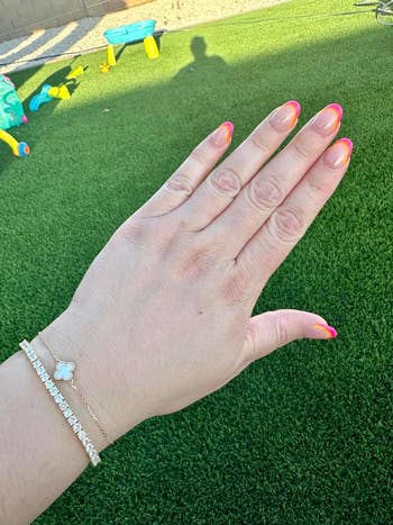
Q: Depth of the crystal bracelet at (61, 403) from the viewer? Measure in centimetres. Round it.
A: 30 cm.
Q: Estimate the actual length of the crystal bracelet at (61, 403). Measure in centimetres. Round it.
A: 6 cm.
